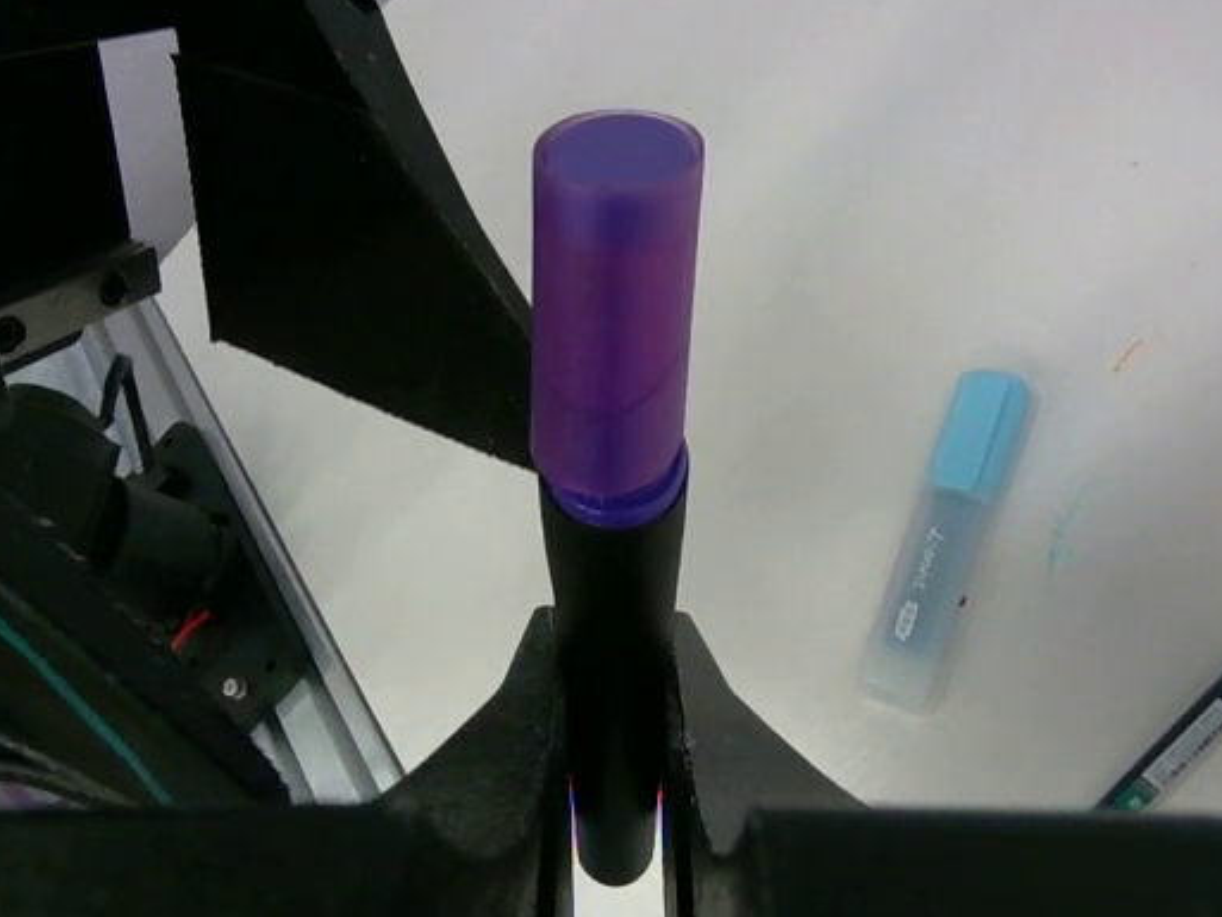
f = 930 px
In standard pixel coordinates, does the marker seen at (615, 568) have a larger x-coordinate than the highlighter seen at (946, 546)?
no
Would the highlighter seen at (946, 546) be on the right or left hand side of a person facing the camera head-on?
left
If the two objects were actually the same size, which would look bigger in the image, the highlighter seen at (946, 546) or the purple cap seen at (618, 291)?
the purple cap
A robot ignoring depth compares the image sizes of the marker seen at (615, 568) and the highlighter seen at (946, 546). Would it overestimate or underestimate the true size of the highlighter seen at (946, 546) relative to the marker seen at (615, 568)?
underestimate
